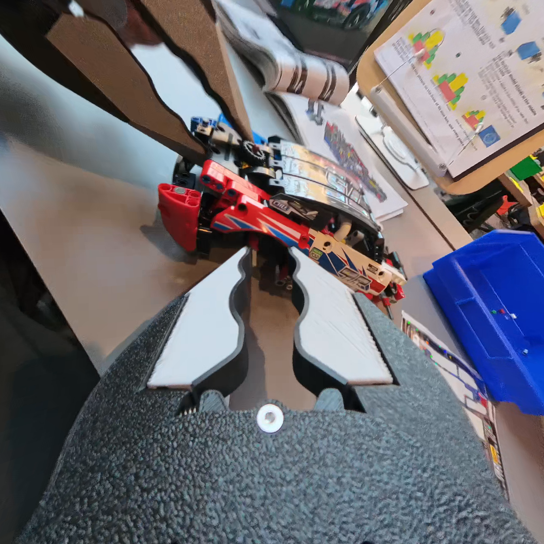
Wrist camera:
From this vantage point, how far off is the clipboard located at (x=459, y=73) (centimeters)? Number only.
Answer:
40.5
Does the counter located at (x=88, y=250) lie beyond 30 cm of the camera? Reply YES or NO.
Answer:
NO.
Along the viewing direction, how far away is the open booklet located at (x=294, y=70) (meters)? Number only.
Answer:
0.351
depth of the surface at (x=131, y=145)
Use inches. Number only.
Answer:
7.7
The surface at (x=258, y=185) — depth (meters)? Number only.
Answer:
0.158
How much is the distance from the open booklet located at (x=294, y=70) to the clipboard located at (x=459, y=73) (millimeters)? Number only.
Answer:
305
